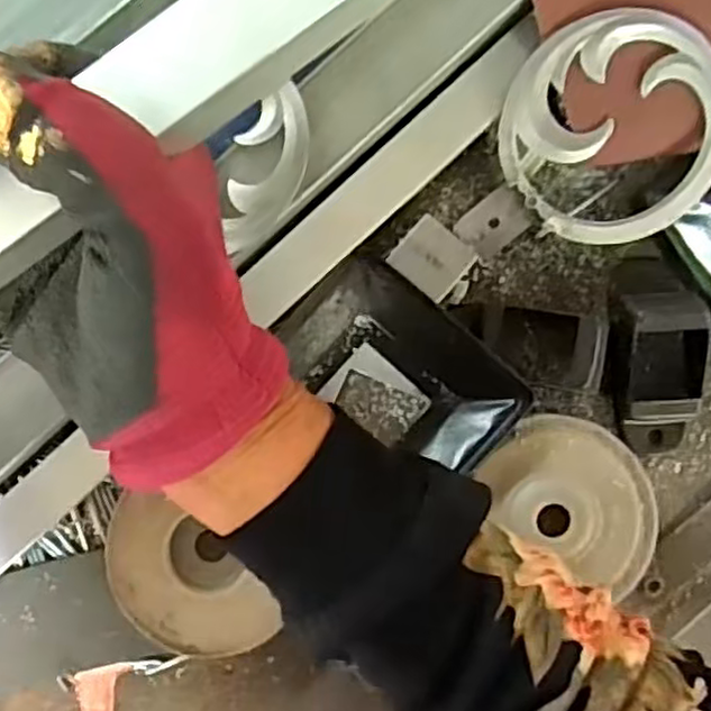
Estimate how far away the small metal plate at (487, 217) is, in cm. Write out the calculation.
Edge pixels: (465, 243), (521, 196)
Actual size ≈ 3.6 cm
Apparent size = sqrt((521 - 465)^2 + (243 - 196)^2) = 73 px
Focal length ≈ 780 px
Distance from the camera = focal length * actual size / apparent size = 780 * 3.6 / 73 = 38.5 cm
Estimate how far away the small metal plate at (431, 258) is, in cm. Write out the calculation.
Edge pixels: (404, 235), (460, 281)
Actual size ≈ 3.4 cm
Apparent size = sqrt((460 - 404)^2 + (281 - 235)^2) = 72 px
Distance from the camera = focal length * actual size / apparent size = 780 * 3.4 / 72 = 36.8 cm
